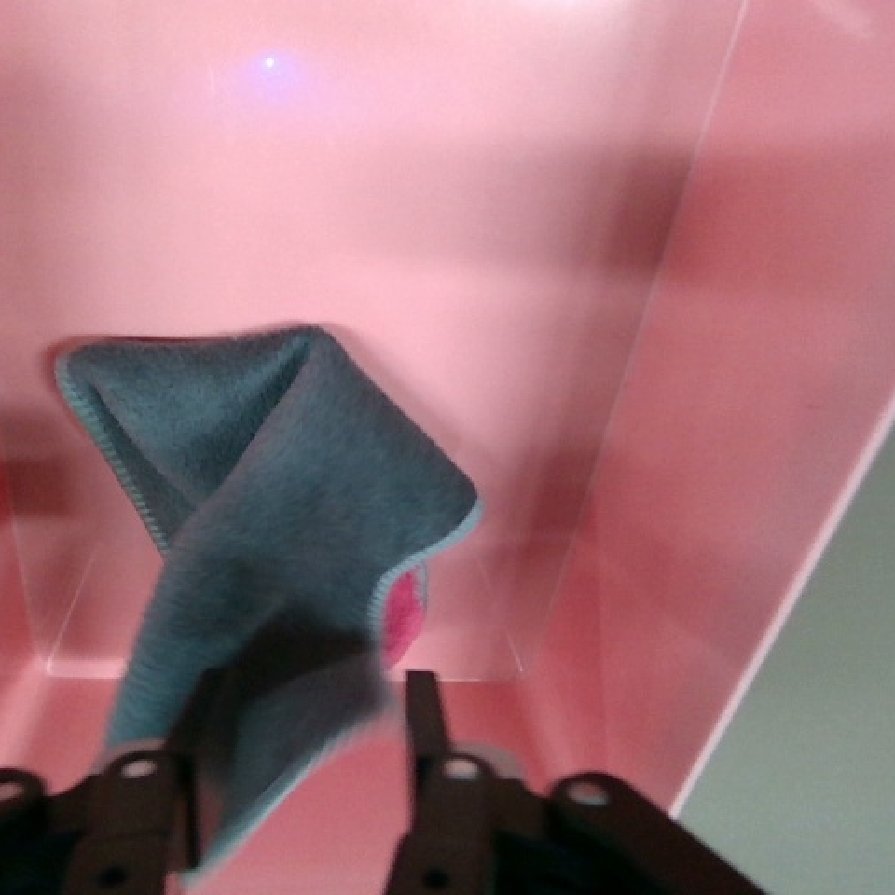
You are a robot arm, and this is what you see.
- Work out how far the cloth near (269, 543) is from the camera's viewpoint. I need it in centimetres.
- approx. 18.4 cm
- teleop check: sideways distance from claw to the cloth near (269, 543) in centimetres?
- left 1.5 cm
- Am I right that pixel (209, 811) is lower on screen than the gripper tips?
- yes
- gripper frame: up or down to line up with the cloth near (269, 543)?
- up
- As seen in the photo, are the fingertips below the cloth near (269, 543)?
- yes
